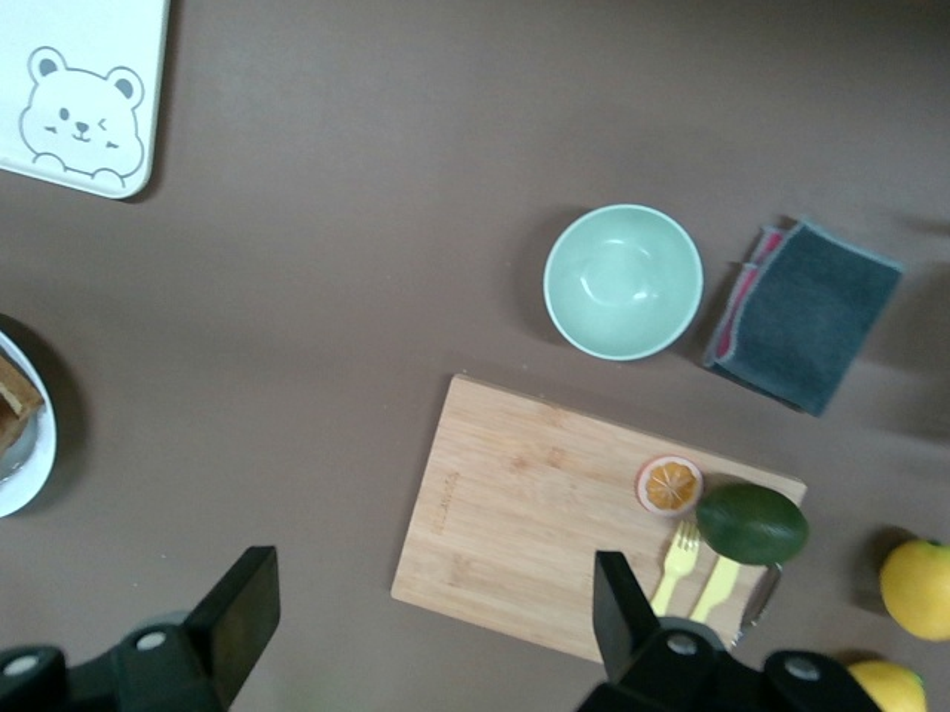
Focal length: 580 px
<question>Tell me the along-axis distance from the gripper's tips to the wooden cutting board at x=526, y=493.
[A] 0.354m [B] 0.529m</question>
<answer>A</answer>
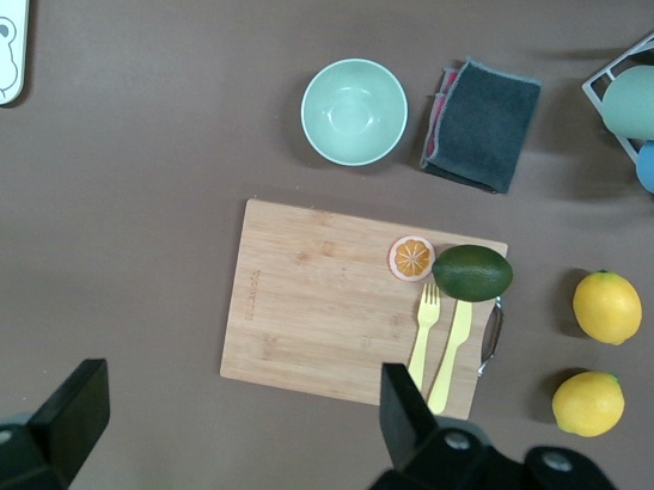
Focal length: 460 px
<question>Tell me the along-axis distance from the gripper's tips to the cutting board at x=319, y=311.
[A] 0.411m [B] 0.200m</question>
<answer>A</answer>
